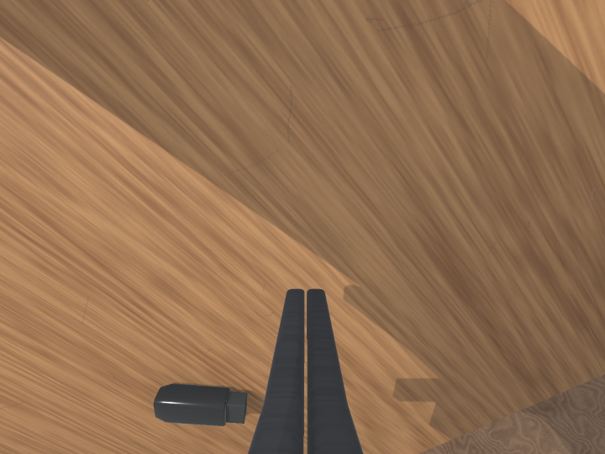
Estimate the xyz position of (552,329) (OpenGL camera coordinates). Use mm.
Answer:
(127, -52, -144)

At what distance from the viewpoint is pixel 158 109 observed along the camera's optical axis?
10.0 cm

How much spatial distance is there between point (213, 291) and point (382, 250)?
80mm

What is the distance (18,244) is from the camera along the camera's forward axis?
12.3 cm

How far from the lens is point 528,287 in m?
0.133

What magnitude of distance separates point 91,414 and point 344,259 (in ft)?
0.607

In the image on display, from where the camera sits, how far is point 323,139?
0.343 ft

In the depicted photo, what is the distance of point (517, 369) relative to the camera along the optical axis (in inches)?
6.14

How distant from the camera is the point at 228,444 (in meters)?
0.186

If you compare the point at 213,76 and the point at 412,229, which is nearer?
the point at 213,76

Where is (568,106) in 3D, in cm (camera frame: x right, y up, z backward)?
(9.4, 4.2, -10.0)

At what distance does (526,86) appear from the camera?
0.097 m

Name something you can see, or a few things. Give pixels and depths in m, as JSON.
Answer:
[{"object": "plug", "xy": [200, 404], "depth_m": 0.150}]

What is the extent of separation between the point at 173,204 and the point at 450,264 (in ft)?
0.402

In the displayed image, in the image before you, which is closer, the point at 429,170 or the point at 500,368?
the point at 429,170

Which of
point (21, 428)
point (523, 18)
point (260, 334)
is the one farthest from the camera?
point (21, 428)

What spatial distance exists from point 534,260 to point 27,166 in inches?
8.40

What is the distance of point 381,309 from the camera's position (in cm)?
13.8
